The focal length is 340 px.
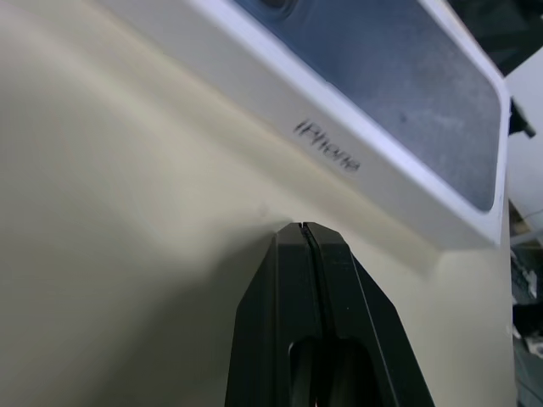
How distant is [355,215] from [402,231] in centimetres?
2.7

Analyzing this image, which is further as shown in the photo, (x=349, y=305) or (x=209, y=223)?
(x=209, y=223)

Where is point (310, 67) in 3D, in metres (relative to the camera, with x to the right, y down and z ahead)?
(0.011, -0.041, 0.097)

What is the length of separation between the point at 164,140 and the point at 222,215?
26 mm

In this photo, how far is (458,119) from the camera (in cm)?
14.0

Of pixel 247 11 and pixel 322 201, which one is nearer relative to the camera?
pixel 247 11

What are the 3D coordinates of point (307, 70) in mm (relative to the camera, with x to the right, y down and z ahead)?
(10, -39, 96)

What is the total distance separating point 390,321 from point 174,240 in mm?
53

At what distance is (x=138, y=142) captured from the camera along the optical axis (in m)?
0.084

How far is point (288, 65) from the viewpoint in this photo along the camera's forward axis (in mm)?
92

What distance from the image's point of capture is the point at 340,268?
2.72 inches

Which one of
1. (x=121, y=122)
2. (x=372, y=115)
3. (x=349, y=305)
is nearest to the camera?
(x=349, y=305)

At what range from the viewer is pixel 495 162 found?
0.481 ft

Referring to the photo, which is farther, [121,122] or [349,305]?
[121,122]

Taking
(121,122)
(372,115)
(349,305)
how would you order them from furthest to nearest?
(372,115), (121,122), (349,305)

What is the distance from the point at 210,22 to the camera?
0.272 ft

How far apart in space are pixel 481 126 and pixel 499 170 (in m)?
0.021

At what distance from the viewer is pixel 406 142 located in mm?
117

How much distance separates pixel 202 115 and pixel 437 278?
0.113 metres

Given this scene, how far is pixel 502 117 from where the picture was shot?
162 millimetres

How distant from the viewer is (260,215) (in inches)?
3.78

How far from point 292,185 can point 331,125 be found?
23mm

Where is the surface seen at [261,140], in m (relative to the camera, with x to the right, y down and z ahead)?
(-0.003, -0.021, 0.108)
